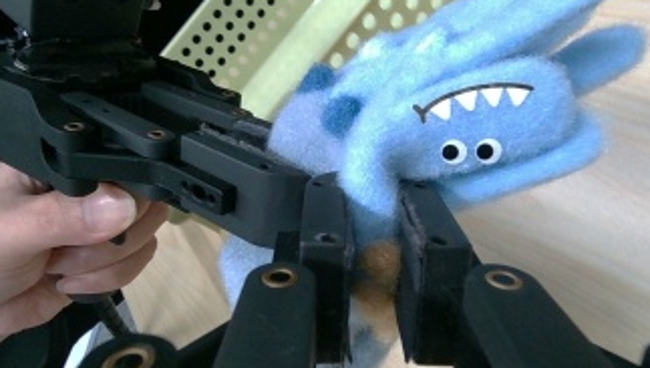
Query: From the camera, how far is the surface at (308, 137) in centimeters?
Result: 11.3
Query: What is the depth value of the surface at (141, 157) in centimeters?
Result: 12.3
Query: How far off is the surface at (252, 224) from whoever took this picture in centimeters?
Result: 11.9
Query: Determine whether the surface at (143, 165) is positioned at a distance of less than 7 centimetres from the camera.
Result: no
Query: How far into the scene is the surface at (586, 316), counting from the camera in centimeters?
Result: 18.3
Query: Camera distance of the surface at (598, 334) in centimeters?
Result: 17.8
Query: If I'm looking through this camera, how far away is the surface at (270, 216) in centimeters?
Result: 11.5
